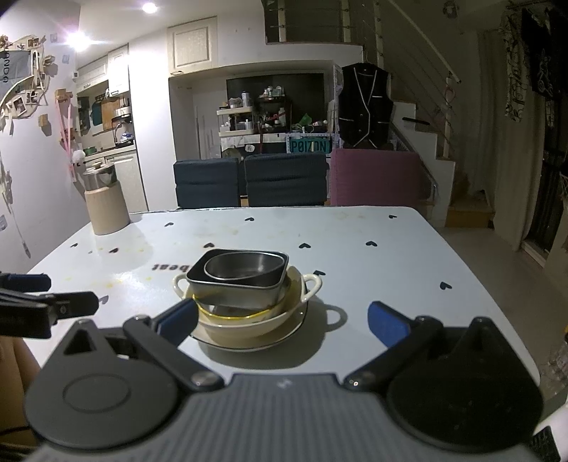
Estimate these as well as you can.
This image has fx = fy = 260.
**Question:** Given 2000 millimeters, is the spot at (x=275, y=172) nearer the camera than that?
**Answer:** Yes

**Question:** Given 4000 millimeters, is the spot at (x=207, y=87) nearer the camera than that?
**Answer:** Yes

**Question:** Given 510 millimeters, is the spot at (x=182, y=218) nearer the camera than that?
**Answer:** No

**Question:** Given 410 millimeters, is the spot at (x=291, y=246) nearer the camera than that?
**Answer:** No

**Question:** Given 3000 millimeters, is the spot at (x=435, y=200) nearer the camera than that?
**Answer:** Yes

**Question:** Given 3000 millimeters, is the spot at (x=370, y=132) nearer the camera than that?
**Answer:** Yes

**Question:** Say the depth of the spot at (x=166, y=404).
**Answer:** 44 millimeters

